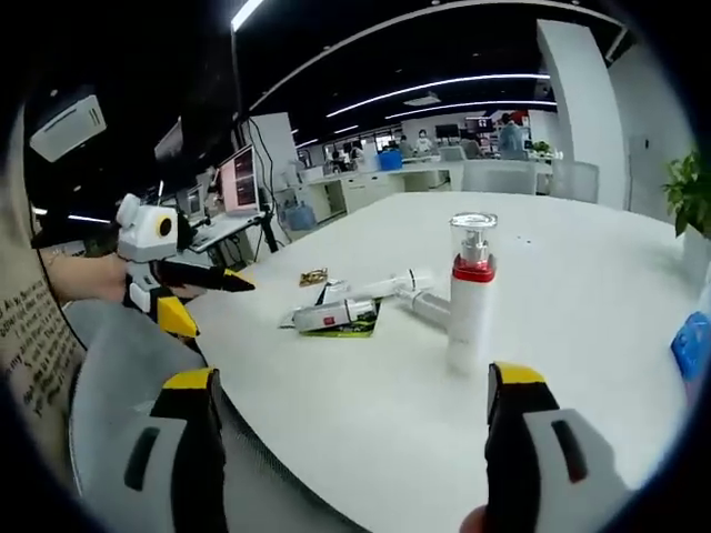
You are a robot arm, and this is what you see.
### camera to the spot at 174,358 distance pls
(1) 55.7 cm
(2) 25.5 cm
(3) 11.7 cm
(2) 25.5 cm

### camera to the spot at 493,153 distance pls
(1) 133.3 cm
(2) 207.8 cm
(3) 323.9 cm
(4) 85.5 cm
(3) 323.9 cm

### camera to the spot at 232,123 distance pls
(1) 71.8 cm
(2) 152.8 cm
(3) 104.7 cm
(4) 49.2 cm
(4) 49.2 cm

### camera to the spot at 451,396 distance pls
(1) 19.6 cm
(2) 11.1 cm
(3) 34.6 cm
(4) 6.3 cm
(1) 19.6 cm

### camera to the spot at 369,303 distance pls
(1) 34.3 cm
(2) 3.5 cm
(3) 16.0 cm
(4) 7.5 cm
(1) 34.3 cm

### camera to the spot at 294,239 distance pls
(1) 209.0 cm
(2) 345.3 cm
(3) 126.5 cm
(2) 345.3 cm

